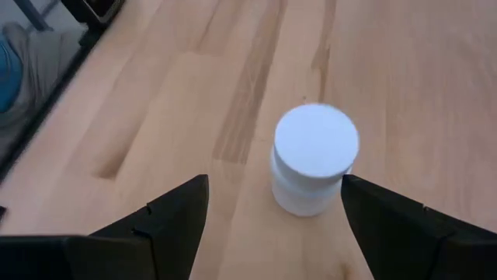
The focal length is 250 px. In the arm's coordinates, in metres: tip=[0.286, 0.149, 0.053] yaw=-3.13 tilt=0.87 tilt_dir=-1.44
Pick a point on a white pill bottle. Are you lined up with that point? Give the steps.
White pill bottle: at (314, 151)
Spot straight below the gripper: (280, 216)
Error right in the image ~ 0.017 m
Error up in the image ~ 0.011 m
Image right, in the arm's axes = (cos(yaw), sin(yaw)) = (cos(-3.13), sin(-3.13)) = (-1.000, -0.012)
Image up, in the arm's axes = (-sin(yaw), cos(yaw)) = (0.012, -1.000)
Move = error right * image right + error up * image up = 0.017 * (-1.000, -0.012) + 0.011 * (0.012, -1.000) = (-0.017, -0.011) m
Goal = tip + move = (0.286, 0.149) + (-0.017, -0.011) = (0.269, 0.138) m
Distance to move = sqrt((-0.017)**2 + (-0.011)**2) = 0.02025 m
Lined up (within 0.02 m)? 0.02025 >= 0.02, so no
